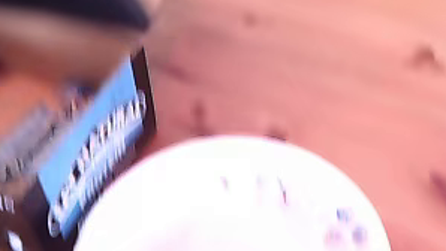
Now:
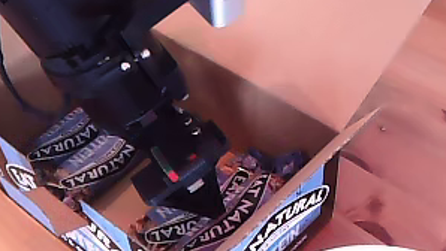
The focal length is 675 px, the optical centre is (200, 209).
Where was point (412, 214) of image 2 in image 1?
[232, 113]
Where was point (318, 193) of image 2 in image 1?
[135, 102]
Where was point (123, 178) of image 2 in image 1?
out of view
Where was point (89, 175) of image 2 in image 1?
out of view
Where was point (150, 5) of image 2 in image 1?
moved
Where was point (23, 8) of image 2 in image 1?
moved
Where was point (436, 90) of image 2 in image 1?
out of view
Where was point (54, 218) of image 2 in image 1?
out of view
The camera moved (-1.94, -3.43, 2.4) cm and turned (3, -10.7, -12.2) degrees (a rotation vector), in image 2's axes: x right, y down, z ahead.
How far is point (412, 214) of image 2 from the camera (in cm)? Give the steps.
In image 1: (232, 113)
Lens distortion: small
Corrected for the turn = (232, 113) rotated by (-3, 10.7, 12.2) degrees = (376, 169)
Parallax in y = 169 - 214 = -45 px
Pixels from centre = 169 - 209 = -40 px
Depth = (focal length × move down - pixels from centre × move ahead) / parallax = (675 × (-3.43) - (-40) × 2.4) / (-45) = (-2315.25 - (-96)) / (-45) = -2219.25 / (-45) = 49.3 cm
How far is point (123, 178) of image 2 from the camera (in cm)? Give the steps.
In image 1: out of view, so can't triangulate
Estimated depth ≈ 52.4 cm
